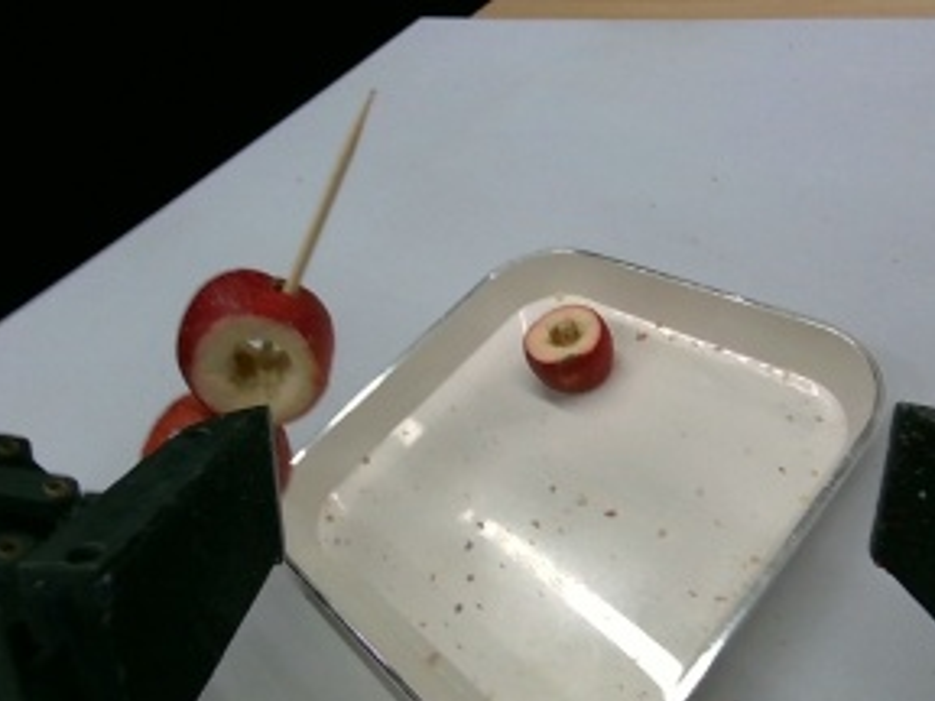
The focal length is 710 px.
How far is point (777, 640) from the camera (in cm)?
16.9
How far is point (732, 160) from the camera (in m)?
0.304
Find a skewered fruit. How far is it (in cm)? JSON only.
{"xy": [258, 345], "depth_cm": 13.6}
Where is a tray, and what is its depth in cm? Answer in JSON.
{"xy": [835, 345], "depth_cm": 20.0}
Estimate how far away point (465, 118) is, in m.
0.425
